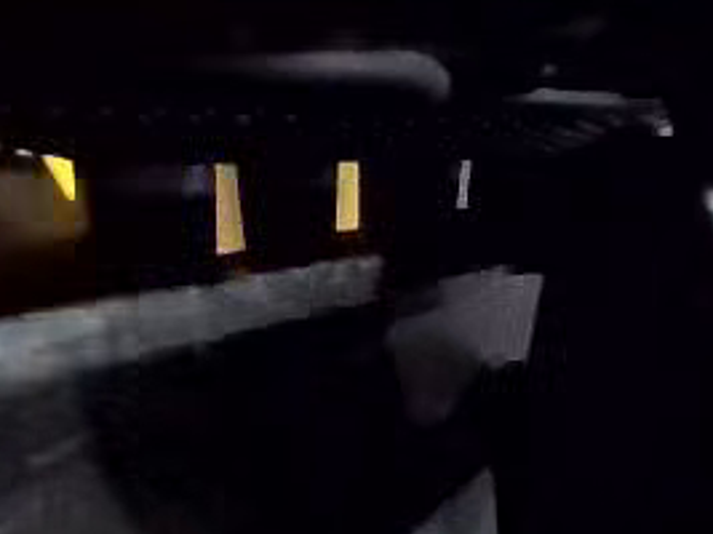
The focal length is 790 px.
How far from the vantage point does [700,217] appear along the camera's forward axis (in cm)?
5.5

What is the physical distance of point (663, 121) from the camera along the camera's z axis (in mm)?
64

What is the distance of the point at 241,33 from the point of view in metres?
0.053

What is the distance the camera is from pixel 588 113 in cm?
6.7

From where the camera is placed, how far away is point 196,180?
0.264ft
